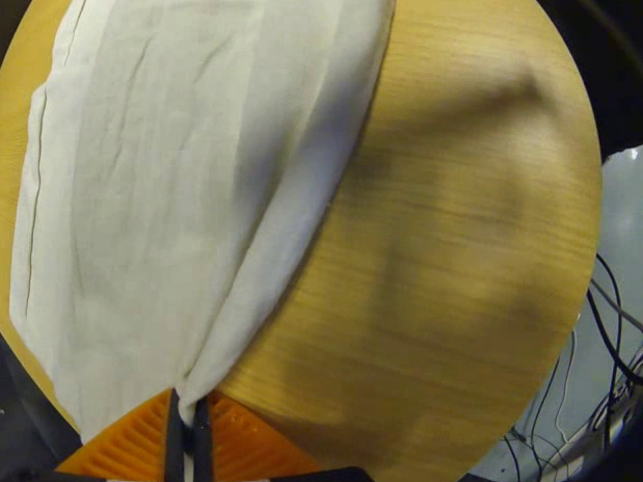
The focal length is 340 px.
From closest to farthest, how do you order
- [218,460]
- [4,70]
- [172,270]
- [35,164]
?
[218,460], [172,270], [35,164], [4,70]

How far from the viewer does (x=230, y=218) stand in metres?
0.117

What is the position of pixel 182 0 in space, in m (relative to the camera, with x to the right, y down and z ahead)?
(-0.056, -0.148, 0.123)

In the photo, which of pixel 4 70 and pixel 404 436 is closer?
pixel 404 436

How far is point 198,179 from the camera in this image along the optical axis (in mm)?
125

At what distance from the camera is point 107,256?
0.145 meters

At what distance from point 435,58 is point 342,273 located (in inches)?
3.37

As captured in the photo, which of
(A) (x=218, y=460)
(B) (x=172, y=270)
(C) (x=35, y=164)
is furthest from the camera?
(C) (x=35, y=164)

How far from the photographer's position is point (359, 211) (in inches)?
4.08

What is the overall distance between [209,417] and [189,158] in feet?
0.393

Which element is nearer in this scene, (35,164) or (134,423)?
(134,423)

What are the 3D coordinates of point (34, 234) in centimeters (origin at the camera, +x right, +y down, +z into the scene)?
(-22.9, -0.8, 19.6)

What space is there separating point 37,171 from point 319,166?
24.7 centimetres

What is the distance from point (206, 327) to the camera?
0.397 ft

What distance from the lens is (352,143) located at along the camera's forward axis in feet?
0.336

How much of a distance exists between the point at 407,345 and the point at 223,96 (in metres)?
0.122

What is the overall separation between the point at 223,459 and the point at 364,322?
6.6cm

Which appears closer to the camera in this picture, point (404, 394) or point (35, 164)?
point (404, 394)

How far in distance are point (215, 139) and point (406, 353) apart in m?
0.111

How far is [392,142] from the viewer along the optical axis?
0.323ft

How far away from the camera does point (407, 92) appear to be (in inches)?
3.73

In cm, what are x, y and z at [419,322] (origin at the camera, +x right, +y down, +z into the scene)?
(3.2, 2.7, 9.7)

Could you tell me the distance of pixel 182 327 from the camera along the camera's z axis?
0.128 m
